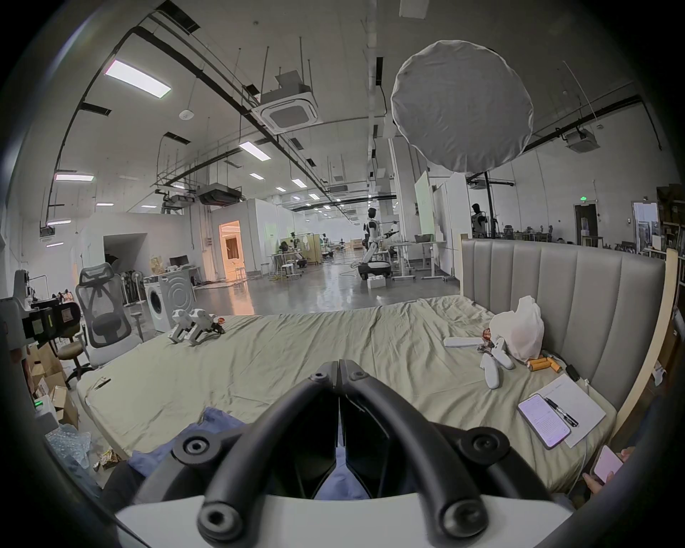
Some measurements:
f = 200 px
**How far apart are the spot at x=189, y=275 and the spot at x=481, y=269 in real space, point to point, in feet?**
11.0

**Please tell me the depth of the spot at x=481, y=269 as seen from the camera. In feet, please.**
2.9

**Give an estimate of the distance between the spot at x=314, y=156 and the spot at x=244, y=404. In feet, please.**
28.9

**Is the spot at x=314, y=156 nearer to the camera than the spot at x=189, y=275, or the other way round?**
spot at x=189, y=275

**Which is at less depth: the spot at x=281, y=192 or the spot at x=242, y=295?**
spot at x=242, y=295

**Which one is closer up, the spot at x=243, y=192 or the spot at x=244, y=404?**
spot at x=244, y=404

